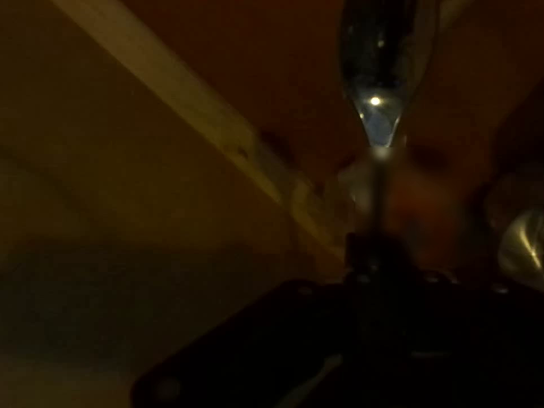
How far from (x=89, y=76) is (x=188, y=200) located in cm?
8.2

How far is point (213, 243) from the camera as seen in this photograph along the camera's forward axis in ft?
0.757

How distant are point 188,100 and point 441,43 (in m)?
0.154

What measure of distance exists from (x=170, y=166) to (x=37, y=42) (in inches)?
3.46

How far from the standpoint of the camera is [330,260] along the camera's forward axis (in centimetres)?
28.7

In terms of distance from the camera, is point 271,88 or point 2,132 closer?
point 2,132

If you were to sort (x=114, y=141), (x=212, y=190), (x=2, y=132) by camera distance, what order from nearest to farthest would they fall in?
1. (x=2, y=132)
2. (x=114, y=141)
3. (x=212, y=190)

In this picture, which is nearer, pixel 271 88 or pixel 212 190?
pixel 212 190

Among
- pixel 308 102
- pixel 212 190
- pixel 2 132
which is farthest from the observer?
pixel 308 102

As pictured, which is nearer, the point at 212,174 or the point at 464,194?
the point at 212,174

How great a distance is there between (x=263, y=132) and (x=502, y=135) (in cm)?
15.6

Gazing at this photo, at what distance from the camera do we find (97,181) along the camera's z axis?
20.5 centimetres

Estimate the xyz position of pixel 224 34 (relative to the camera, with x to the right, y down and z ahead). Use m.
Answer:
(-0.029, -0.105, 0.261)

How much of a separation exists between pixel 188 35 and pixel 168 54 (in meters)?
0.019

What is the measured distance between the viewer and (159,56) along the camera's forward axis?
27.0 centimetres

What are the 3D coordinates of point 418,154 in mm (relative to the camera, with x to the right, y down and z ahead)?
(98, -33, 272)

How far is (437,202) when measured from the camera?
28.2 centimetres

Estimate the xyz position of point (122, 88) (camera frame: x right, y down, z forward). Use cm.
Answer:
(-8.2, -6.4, 23.6)

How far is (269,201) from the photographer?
0.273 m

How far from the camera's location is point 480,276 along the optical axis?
1.020 feet

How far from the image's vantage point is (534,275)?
0.849ft

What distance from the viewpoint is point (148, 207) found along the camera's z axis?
21.6 centimetres

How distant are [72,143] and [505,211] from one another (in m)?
0.240
